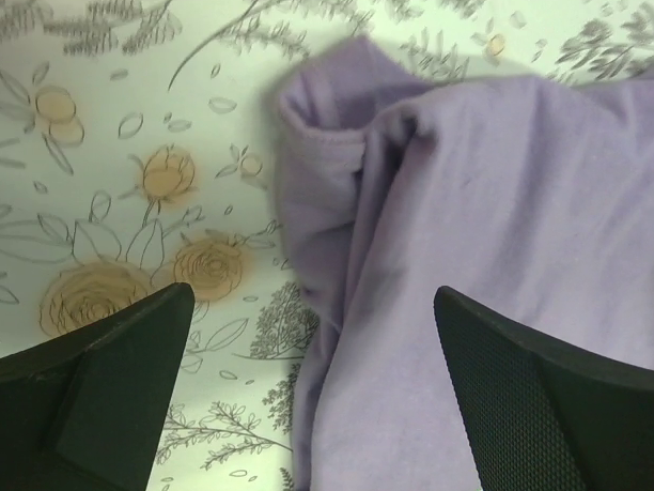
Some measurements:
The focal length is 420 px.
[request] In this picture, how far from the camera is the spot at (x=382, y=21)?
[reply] 15.6 cm
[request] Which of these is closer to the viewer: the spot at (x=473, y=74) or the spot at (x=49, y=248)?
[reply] the spot at (x=49, y=248)
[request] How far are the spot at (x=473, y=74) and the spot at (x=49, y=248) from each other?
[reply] 17.8 cm
